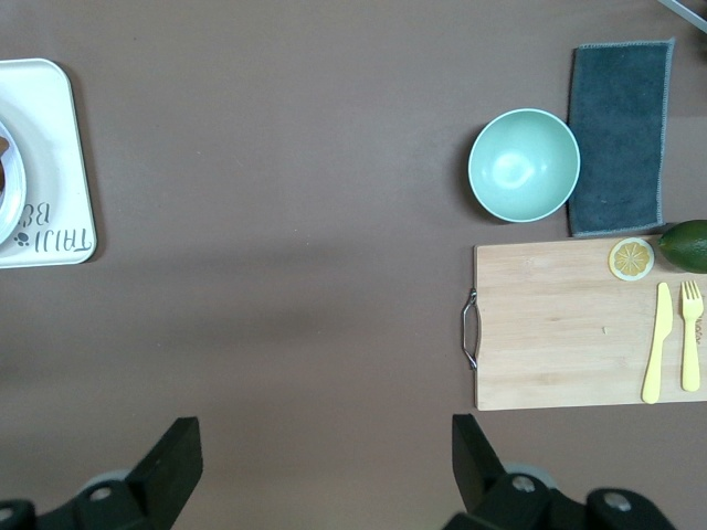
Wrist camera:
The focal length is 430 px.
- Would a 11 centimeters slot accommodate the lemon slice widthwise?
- yes
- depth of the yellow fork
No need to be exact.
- 59 centimeters or so.
